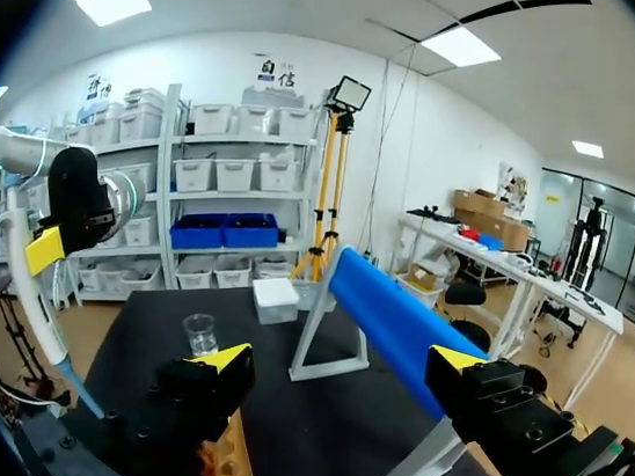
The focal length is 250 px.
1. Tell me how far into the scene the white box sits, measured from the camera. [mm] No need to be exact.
587 mm
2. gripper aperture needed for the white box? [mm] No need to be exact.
114 mm
